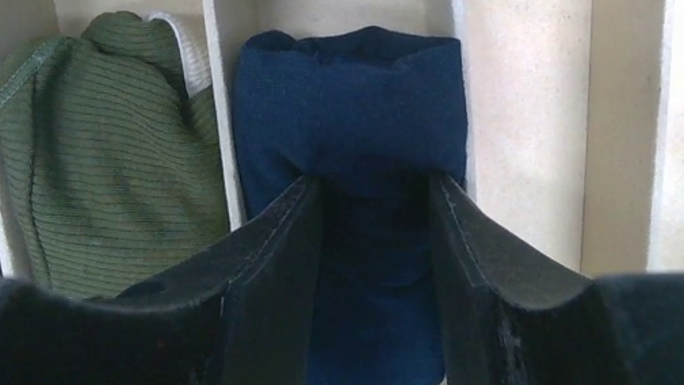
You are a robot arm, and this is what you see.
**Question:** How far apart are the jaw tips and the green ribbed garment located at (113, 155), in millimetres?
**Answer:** 68 millimetres

